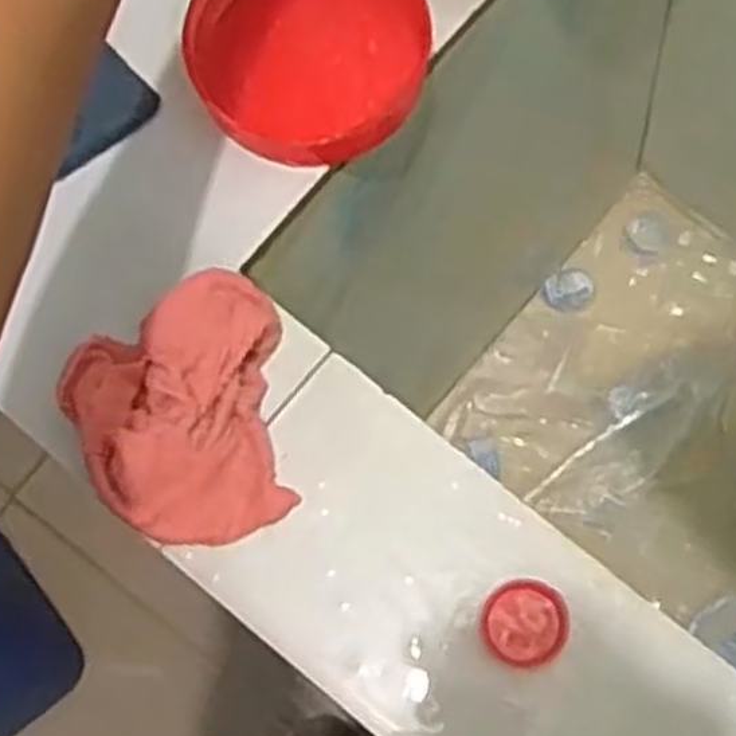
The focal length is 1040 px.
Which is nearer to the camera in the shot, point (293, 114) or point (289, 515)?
point (289, 515)

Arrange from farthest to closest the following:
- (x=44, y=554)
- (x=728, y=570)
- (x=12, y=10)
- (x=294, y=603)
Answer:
(x=44, y=554)
(x=728, y=570)
(x=294, y=603)
(x=12, y=10)

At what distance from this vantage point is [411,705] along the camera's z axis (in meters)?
0.47

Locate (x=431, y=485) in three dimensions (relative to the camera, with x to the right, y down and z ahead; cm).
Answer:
(3.1, 5.7, 49.7)

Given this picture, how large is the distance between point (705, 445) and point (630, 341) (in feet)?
0.39

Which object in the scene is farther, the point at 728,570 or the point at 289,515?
the point at 728,570

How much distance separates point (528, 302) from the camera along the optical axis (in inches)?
37.63

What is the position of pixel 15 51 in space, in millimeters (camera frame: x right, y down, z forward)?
(-106, -94, 331)

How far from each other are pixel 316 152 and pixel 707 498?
518 mm

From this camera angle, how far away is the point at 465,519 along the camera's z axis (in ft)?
1.61

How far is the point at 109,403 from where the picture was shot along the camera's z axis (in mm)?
493

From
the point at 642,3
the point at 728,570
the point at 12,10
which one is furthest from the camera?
the point at 728,570

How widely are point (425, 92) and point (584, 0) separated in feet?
0.53

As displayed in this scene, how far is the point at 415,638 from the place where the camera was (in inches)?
18.77

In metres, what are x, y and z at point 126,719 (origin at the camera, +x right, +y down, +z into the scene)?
(-0.312, 0.455, 1.336)

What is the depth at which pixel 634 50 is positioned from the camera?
0.80 meters

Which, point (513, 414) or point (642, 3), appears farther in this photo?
point (513, 414)

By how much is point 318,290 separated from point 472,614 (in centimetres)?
23.5

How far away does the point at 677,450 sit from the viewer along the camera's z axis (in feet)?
2.91

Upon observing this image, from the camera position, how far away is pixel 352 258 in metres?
0.64

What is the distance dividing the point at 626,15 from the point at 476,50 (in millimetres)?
203

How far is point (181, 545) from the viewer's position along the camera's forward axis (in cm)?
49.4

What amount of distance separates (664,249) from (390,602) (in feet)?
1.90
